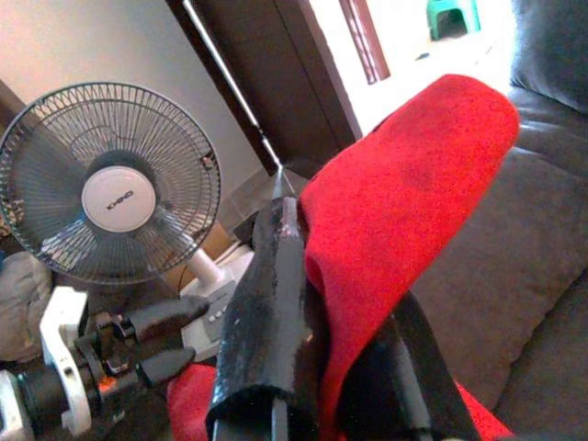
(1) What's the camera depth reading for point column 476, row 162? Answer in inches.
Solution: 2.4
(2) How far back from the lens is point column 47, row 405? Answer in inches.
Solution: 10.2
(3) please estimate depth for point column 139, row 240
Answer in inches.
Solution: 22.9
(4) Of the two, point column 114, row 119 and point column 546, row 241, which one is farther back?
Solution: point column 114, row 119
